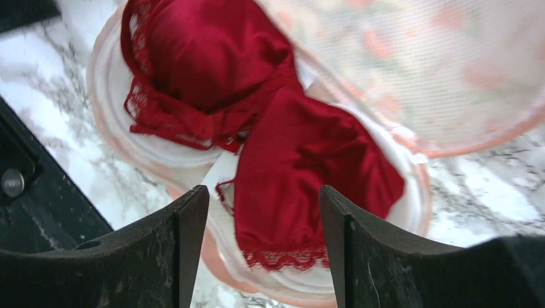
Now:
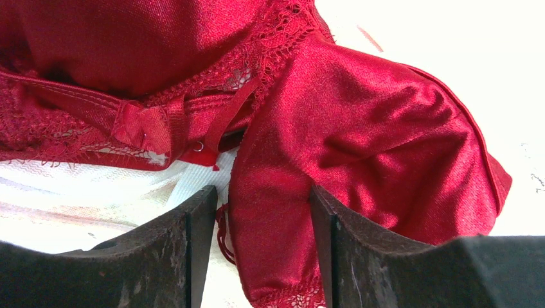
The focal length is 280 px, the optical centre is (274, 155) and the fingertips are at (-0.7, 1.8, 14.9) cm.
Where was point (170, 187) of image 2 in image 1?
[210, 165]
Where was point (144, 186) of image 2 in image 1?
[197, 162]
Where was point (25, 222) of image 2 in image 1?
[138, 172]
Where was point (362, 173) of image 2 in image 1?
[318, 170]
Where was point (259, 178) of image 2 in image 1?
[256, 165]
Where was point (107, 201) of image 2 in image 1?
[177, 168]
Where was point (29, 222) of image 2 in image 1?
[139, 172]
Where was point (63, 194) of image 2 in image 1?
[160, 155]
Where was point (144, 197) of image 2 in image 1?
[194, 169]
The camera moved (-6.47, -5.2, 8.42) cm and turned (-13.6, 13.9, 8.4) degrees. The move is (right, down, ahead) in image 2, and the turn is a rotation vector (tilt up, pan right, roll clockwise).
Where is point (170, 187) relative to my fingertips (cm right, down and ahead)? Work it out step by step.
Match in image 1: (210, 165)
Lens distortion: small
With the camera's turn undone = (210, 165) rotated by (13.6, -13.9, -8.4) degrees = (128, 111)
Parallax in y = 111 − 187 = -76 px
Pixels from centre = 111 − 155 = -44 px
Depth = (focal length × move down − pixels from centre × move ahead) / parallax = (280 × (-5.2) − (-44) × 8.42) / (-76) = (-1456 − (-370.48)) / (-76) = -1085.52 / (-76) = 14.3 cm
Right of the camera = (x − centre x) × depth / focal length = (170 − 274) × 14.3 / 280 = -5.3 cm
Down from the camera = (y − centre y) × depth / focal length = (187 − 155) × 14.3 / 280 = 1.6 cm
Offset = (right, down, depth) − fingertips = (-5.3, 1.6, 14.3) − (-0.7, 1.8, 14.9) = (-4.6, -0.2, -0.6) cm
Between the fingers? maybe
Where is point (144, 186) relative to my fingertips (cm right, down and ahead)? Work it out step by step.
Match in image 1: (197, 162)
Lens distortion: small
With the camera's turn undone = (197, 162) rotated by (13.6, -13.9, -8.4) degrees = (112, 110)
Parallax in y = 110 − 186 = -76 px
Pixels from centre = 110 − 155 = -45 px
Depth = (focal length × move down − pixels from centre × move ahead) / parallax = (280 × (-5.2) − (-45) × 8.42) / (-76) = (-1456 − (-378.9)) / (-76) = -1077.1 / (-76) = 14.2 cm
Right of the camera = (x − centre x) × depth / focal length = (144 − 274) × 14.2 / 280 = -6.6 cm
Down from the camera = (y − centre y) × depth / focal length = (186 − 155) × 14.2 / 280 = 1.6 cm
Offset = (right, down, depth) − fingertips = (-6.6, 1.6, 14.2) − (-0.7, 1.8, 14.9) = (-5.9, -0.2, -0.7) cm
Between the fingers? no
